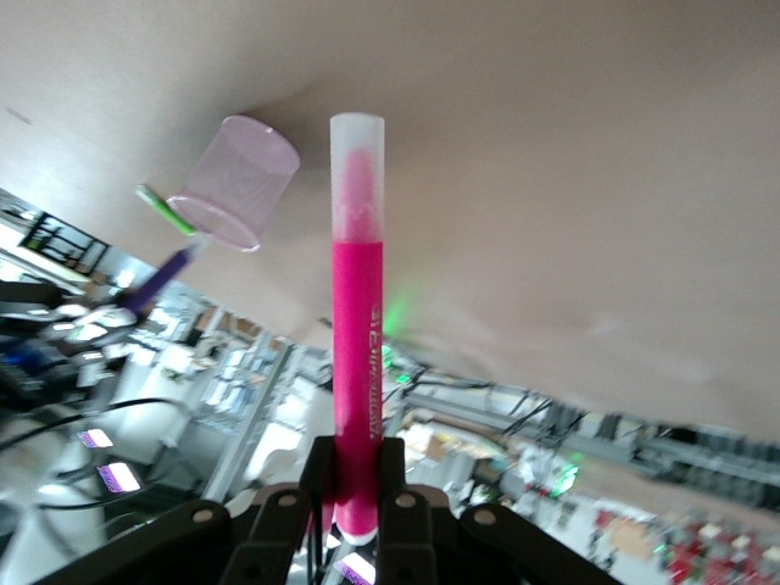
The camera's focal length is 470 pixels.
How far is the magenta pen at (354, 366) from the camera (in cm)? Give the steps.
Real size ≈ 12.5 cm
Endpoints: (352, 544), (359, 113)
Size in the image = √((359 − 352)² + (544 − 113)²) = 431 px
Depth = focal length × real size / size in the image = 470 × 12.5 / 431 = 13.6 cm
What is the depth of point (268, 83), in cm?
37.1
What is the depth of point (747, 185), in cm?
27.4
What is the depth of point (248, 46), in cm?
34.0
